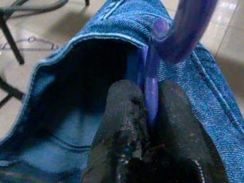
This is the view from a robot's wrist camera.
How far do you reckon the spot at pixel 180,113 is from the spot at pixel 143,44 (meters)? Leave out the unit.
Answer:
0.038
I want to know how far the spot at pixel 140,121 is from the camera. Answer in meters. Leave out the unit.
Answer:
0.068
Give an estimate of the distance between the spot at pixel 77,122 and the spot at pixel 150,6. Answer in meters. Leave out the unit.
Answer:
0.086
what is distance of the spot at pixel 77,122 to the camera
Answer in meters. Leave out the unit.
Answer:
0.140
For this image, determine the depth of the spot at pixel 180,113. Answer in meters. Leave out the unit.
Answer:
0.070
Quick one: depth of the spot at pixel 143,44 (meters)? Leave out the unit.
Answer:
0.097
